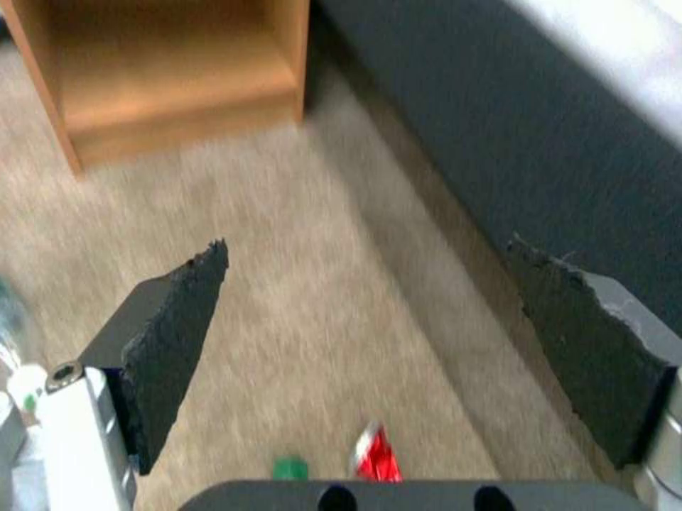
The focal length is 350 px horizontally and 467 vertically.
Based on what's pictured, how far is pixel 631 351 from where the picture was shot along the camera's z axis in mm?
74

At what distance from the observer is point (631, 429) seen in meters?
0.07

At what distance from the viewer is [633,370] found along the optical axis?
7.3 centimetres

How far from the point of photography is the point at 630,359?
0.07 m

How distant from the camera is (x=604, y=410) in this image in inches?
3.18

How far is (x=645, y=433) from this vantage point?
0.07m

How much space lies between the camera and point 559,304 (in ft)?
0.31
